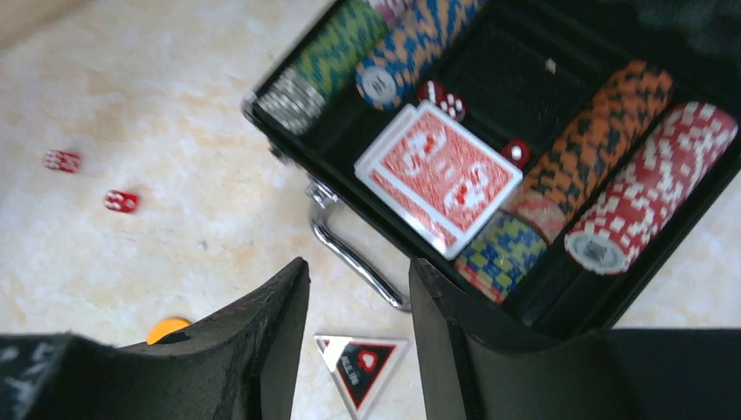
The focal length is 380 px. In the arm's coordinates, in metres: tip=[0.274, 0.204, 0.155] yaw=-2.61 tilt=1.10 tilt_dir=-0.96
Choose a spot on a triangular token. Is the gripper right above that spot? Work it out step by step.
Triangular token: pixel (361, 359)
Going straight down, the gripper lands at: (393, 280)
Offset right in the picture ≈ -0.025 m
Offset up in the picture ≈ -0.057 m
Picture right, in the arm's axes = (cos(yaw), sin(yaw)) = (cos(-2.61), sin(-2.61)) = (-0.862, -0.507)
Picture up, in the arm's axes = (-sin(yaw), cos(yaw)) = (0.507, -0.862)
Move = offset right × picture right + offset up × picture up = -0.025 × (-0.862, -0.507) + (-0.057) × (0.507, -0.862) = (-0.007, 0.062) m
New position = tip + move = (0.274, 0.204) + (-0.007, 0.062) = (0.267, 0.266) m
Distance to move = √((-0.007)² + 0.062²) = 0.062 m
Lined up (within 0.02 m)? 0.062 ≥ 0.02, so no
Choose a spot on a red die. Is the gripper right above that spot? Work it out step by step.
Red die: pixel (60, 161)
Going straight down, the gripper lands at: (393, 280)
Offset right in the picture ≈ -0.303 m
Offset up in the picture ≈ 0.108 m
Picture right, in the arm's axes = (cos(yaw), sin(yaw)) = (cos(-2.61), sin(-2.61)) = (-0.862, -0.507)
Picture up, in the arm's axes = (-sin(yaw), cos(yaw)) = (0.507, -0.862)
Move = offset right × picture right + offset up × picture up = -0.303 × (-0.862, -0.507) + 0.108 × (0.507, -0.862) = (0.316, 0.061) m
New position = tip + move = (0.274, 0.204) + (0.316, 0.061) = (0.590, 0.265) m
Distance to move = √(0.316² + 0.061²) = 0.322 m
Lined up (within 0.02 m)? 0.322 ≥ 0.02, so no
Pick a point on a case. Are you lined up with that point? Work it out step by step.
Case: pixel (592, 35)
Going straight down, the gripper lands at: (393, 280)
Offset right in the picture ≈ 0.141 m
Offset up in the picture ≈ 0.159 m
Picture right, in the arm's axes = (cos(yaw), sin(yaw)) = (cos(-2.61), sin(-2.61)) = (-0.862, -0.507)
Picture up, in the arm's axes = (-sin(yaw), cos(yaw)) = (0.507, -0.862)
Move = offset right × picture right + offset up × picture up = 0.141 × (-0.862, -0.507) + 0.159 × (0.507, -0.862) = (-0.041, -0.209) m
New position = tip + move = (0.274, 0.204) + (-0.041, -0.209) = (0.233, -0.005) m
Distance to move = √((-0.041)² + (-0.209)²) = 0.213 m
Lined up (within 0.02 m)? 0.213 ≥ 0.02, so no
